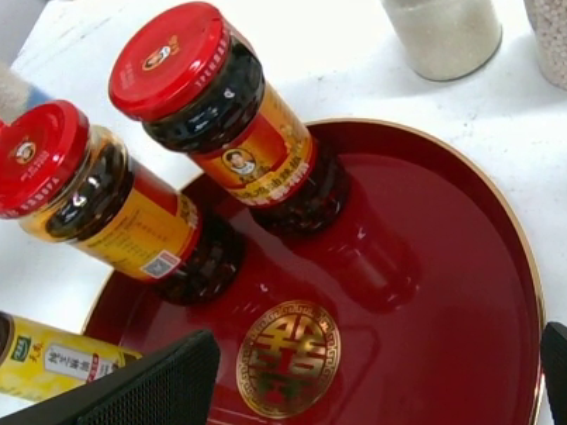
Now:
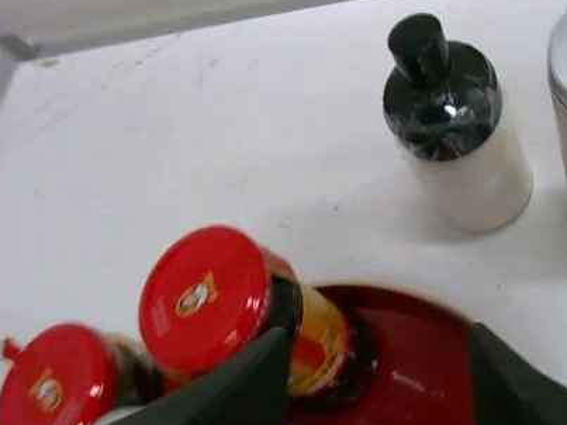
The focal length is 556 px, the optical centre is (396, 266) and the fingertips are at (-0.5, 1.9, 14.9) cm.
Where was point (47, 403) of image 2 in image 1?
[22, 158]
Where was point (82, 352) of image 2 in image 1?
[57, 118]
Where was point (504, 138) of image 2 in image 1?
out of view
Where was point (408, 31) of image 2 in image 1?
out of view
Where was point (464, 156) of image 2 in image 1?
out of view
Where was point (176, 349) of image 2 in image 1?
[138, 94]
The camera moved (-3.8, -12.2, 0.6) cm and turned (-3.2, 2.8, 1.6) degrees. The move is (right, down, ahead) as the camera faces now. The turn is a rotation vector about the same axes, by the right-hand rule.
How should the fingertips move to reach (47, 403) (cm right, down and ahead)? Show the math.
Same point in image 1: (22, 158)
Lens distortion: small
With the camera's turn undone = (22, 158) rotated by (3.2, -2.8, -1.6) degrees = (-27, 132)
Disparity in y = 132 - 403 = -271 px
Pixels from centre = 132 - 266 = -134 px
Depth = (focal length · move down - pixels from centre · move ahead) / disparity = (556 · (-12.2) - (-134) · 0.6) / (-271) = (-6783.2 - (-80.4)) / (-271) = -6702.8 / (-271) = 24.7 cm
Right of the camera ≈ -15.8 cm
Down from the camera ≈ 6.2 cm
Offset = (right, down, depth) - fingertips = (-15.8, 6.2, 24.7) - (-0.5, 1.9, 14.9) = (-15.3, 4.3, 9.8) cm
Between the fingers? no
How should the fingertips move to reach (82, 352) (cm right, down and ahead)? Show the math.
Same point in image 1: (57, 118)
Lens distortion: small
With the camera's turn undone = (57, 118) rotated by (3.2, -2.8, -1.6) degrees = (8, 89)
Disparity in y = 89 - 352 = -263 px
Pixels from centre = 89 - 266 = -177 px
Depth = (focal length · move down - pixels from centre · move ahead) / disparity = (556 · (-12.2) - (-177) · 0.6) / (-263) = (-6783.2 - (-106.2)) / (-263) = -6677 / (-263) = 25.4 cm
Right of the camera ≈ -14.5 cm
Down from the camera ≈ 4.0 cm
Offset = (right, down, depth) - fingertips = (-14.5, 4.0, 25.4) - (-0.5, 1.9, 14.9) = (-14.0, 2.1, 10.5) cm
Between the fingers? no
